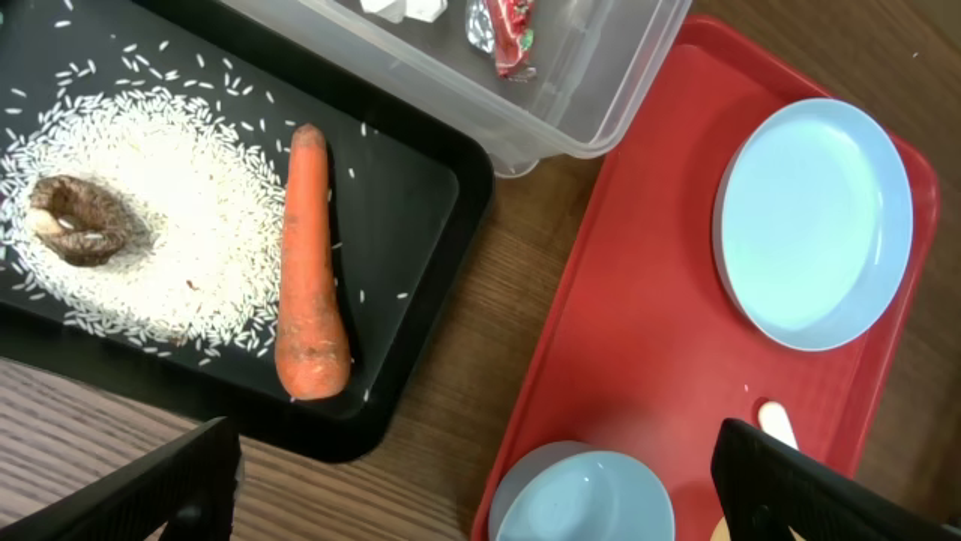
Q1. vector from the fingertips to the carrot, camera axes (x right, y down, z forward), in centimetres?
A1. [-8.5, 1.0, 15.0]

